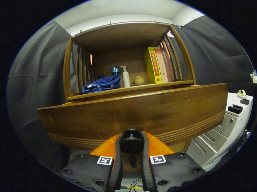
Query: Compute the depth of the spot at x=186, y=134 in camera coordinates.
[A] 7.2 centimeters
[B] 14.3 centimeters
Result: [B]
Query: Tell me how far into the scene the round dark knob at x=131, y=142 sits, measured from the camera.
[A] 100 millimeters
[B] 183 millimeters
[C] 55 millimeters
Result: [A]
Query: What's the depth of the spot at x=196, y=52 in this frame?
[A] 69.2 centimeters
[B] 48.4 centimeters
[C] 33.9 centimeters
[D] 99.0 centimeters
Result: [D]
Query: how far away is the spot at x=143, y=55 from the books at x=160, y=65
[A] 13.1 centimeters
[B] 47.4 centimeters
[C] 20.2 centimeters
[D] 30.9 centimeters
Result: [D]
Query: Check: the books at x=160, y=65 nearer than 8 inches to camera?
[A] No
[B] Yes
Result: [A]
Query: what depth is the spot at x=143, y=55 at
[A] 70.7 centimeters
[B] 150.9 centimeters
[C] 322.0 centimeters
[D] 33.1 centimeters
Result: [A]
